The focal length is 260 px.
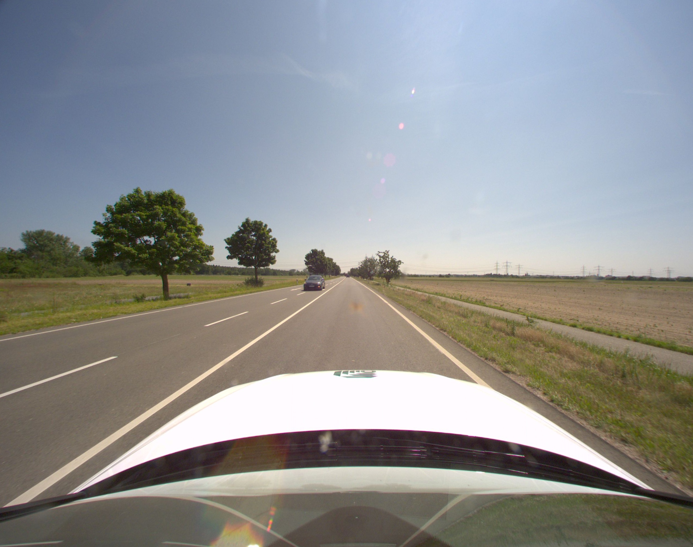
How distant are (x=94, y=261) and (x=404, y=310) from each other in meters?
16.4

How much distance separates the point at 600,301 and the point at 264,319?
110 feet

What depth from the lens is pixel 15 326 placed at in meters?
8.01

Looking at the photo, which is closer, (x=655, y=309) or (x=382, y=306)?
(x=382, y=306)

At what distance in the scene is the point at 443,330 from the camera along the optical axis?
6982mm

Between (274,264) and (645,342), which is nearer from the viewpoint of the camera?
(645,342)

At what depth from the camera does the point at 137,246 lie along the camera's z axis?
15746 millimetres

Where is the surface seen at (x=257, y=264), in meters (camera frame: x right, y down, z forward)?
(-12.53, -0.99, 34.59)

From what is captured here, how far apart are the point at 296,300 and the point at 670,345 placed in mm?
15952

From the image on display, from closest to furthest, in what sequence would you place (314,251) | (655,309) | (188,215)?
(188,215) < (655,309) < (314,251)

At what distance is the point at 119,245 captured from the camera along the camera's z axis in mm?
13892

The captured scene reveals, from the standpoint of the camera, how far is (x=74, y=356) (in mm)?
4960

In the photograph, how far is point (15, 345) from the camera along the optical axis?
592cm

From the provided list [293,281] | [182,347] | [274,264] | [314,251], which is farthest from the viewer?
[314,251]

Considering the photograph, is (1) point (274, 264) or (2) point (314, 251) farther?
(2) point (314, 251)

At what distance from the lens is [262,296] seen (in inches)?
771

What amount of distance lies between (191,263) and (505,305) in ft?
84.5

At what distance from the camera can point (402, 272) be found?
40323 mm

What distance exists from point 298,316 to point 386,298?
8.21m

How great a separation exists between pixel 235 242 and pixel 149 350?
91.5 ft

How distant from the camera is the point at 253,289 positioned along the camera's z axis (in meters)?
28.0

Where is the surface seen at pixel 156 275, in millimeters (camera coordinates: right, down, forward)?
(-12251, 217, 16307)

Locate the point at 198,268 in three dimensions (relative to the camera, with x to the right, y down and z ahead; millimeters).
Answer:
(-11186, -246, 19000)
